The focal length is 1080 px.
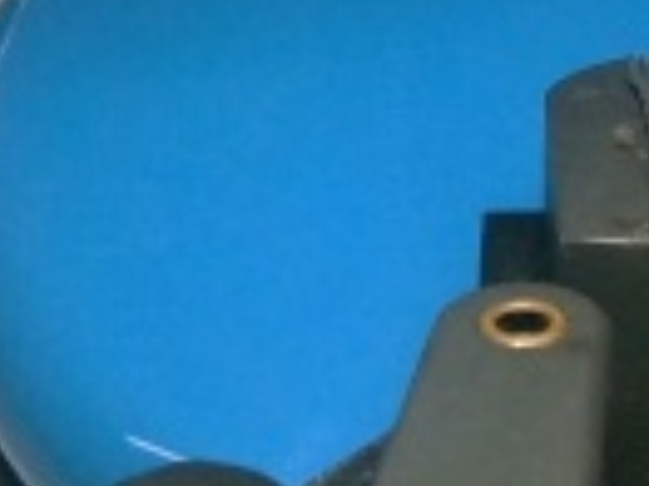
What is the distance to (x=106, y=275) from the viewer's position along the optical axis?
0.388 ft

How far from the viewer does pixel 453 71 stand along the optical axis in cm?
12.9

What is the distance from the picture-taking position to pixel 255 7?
0.14 metres

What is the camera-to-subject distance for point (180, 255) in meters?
0.12

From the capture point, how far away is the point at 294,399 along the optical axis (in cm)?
10.8

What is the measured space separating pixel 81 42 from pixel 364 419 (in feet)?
0.20

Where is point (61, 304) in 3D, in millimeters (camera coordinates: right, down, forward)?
(-26, 6, 118)

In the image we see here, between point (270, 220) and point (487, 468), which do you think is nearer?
point (487, 468)

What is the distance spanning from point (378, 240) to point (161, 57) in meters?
0.04

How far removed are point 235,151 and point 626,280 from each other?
6.0 centimetres

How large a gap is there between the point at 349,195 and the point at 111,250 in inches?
1.00

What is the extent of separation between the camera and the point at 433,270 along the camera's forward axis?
0.374 feet

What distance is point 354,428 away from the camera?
10.6 cm

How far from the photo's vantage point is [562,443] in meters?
0.06

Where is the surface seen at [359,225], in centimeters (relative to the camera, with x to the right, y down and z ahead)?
(0.4, -0.2, 11.8)

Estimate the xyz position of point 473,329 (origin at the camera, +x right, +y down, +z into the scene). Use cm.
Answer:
(1.0, 0.6, 7.1)

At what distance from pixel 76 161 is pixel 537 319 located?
0.230ft

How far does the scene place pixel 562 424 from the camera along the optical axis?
0.06 m

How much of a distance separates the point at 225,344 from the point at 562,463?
58 mm

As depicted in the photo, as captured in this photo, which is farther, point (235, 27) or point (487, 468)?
point (235, 27)
